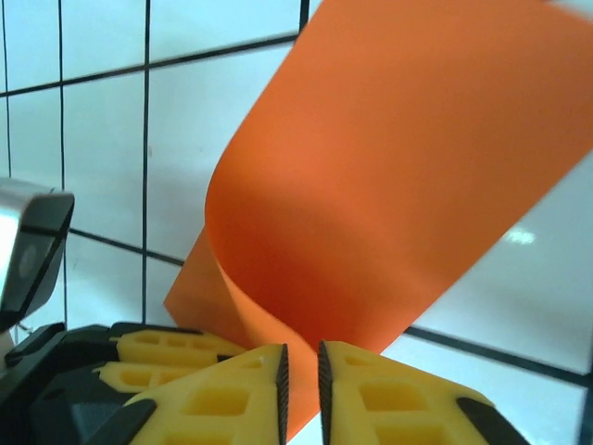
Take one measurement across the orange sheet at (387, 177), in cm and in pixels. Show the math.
Physical size ≈ 9.9 cm
Opposite edges: (281, 67), (472, 264)
Size in pixels = √((472 − 281)² + (264 − 67)²) = 274 px
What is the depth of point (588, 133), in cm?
9.1
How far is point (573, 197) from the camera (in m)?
0.09
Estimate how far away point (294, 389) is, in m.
0.14
